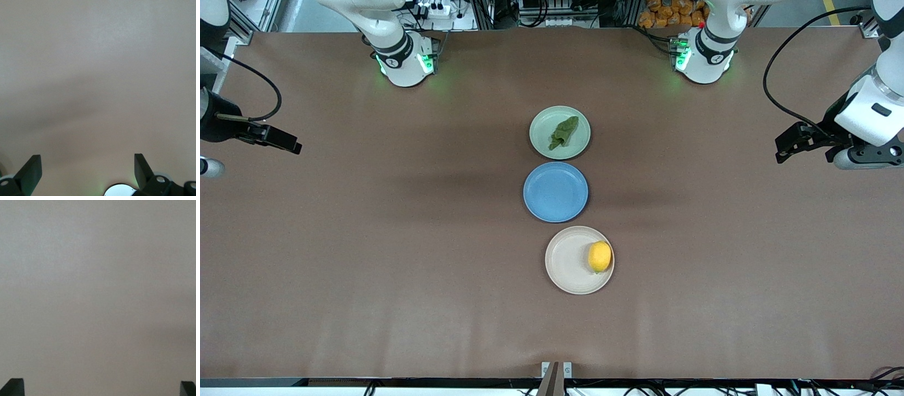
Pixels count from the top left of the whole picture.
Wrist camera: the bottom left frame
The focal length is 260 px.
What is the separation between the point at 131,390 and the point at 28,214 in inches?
17.85

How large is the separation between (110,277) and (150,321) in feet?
0.43

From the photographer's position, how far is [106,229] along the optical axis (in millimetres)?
569

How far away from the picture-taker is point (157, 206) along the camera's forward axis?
0.55 m

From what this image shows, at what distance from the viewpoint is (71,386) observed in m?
0.61

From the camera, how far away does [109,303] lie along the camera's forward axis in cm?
58.5

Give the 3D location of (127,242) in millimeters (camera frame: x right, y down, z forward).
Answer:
(65, -122, 567)

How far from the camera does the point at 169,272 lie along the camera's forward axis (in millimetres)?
565

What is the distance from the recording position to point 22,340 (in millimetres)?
614

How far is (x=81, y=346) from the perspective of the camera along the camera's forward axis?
0.60 meters

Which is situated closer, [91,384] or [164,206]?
[164,206]

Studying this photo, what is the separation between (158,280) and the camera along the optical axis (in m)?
0.57

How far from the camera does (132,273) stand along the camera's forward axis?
573 millimetres

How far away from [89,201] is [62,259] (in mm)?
139

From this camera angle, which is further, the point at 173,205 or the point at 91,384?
the point at 91,384

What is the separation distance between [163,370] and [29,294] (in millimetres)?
344

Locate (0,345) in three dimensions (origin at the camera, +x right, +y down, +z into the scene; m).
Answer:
(-0.221, 0.107, 0.620)

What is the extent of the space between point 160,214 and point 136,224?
0.180 feet

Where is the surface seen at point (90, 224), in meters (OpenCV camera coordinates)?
(-0.016, -0.158, 0.571)

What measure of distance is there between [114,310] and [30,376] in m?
0.25

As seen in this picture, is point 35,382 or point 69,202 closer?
point 69,202
